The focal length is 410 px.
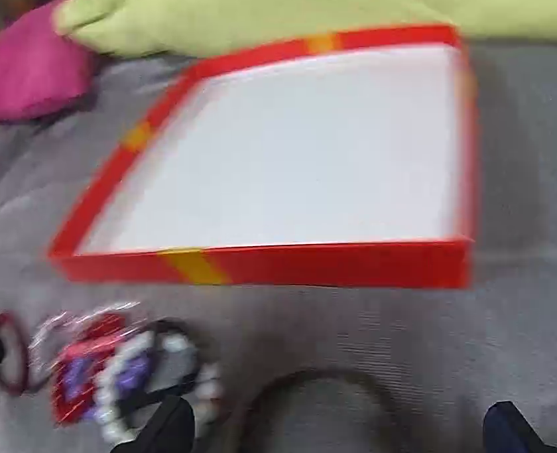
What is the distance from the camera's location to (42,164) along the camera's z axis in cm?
51.9

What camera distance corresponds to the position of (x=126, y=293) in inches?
9.25

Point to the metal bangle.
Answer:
(321, 449)

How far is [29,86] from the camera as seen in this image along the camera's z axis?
0.565 meters

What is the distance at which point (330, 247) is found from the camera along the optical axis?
153 millimetres

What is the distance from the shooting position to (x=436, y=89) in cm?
27.4

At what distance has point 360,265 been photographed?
0.157 m

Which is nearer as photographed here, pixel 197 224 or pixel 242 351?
pixel 242 351

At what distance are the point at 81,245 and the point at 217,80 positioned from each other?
0.748ft

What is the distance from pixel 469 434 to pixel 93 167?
41.3cm

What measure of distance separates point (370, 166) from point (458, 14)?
0.771 ft

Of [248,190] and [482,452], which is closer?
[482,452]

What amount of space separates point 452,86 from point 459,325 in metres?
0.199

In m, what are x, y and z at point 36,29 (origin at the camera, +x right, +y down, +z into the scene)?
(-0.444, -0.370, 0.584)

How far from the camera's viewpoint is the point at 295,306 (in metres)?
0.184

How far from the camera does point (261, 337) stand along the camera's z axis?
17.9cm

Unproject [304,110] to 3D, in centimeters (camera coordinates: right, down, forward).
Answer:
(1.8, -9.0, 30.5)

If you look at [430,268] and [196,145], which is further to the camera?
[196,145]
